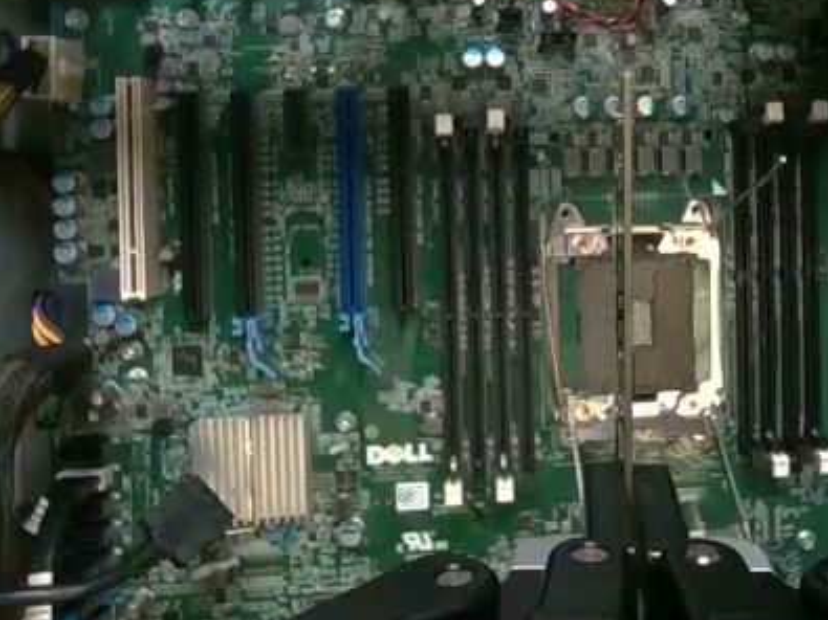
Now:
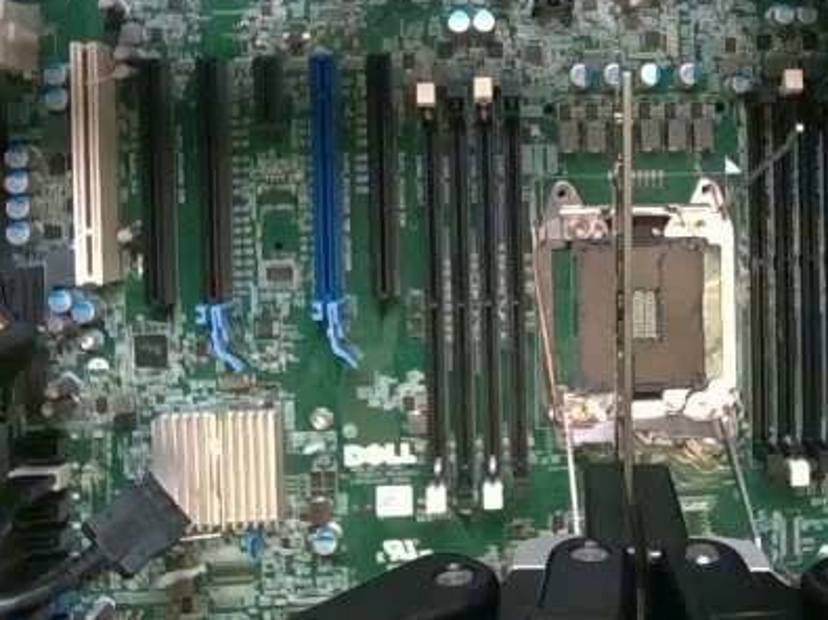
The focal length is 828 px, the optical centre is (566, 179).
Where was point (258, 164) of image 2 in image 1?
[287, 188]
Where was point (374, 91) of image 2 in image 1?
[395, 120]
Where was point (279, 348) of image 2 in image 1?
[306, 357]
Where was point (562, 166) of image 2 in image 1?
[566, 189]
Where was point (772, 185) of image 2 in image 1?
[755, 205]
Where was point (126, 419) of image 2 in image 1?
[164, 424]
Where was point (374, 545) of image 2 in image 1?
[394, 537]
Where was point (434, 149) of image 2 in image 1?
[450, 174]
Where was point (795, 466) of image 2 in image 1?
[777, 459]
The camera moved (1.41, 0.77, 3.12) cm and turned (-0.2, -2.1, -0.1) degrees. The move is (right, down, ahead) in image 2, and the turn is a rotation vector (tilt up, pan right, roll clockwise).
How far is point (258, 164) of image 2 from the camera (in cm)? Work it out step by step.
Same point in image 1: (287, 188)
Lens distortion: small
Corrected for the turn = (287, 188) rotated by (0.2, 2.1, 0.1) degrees = (320, 185)
Disparity in x = 320 - 258 = 62 px
Pixels from centre = 320 - 566 = -246 px
Depth = (focal length × move right - pixels from centre × move ahead) / disparity = (828 × 1.41 - (-246) × 3.12) / 62 = (1167.48 - (-767.52)) / 62 = 1935 / 62 = 31.2 cm
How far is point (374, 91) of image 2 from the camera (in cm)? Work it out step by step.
Same point in image 1: (395, 120)
Lens distortion: small
Corrected for the turn = (395, 120) rotated by (0.2, 2.1, 0.1) degrees = (426, 117)
Disparity in x = 426 - 374 = 52 px
Pixels from centre = 426 - 566 = -140 px
Depth = (focal length × move right - pixels from centre × move ahead) / disparity = (828 × 1.41 - (-140) × 3.12) / 52 = (1167.48 - (-436.8)) / 52 = 1604.28 / 52 = 30.9 cm
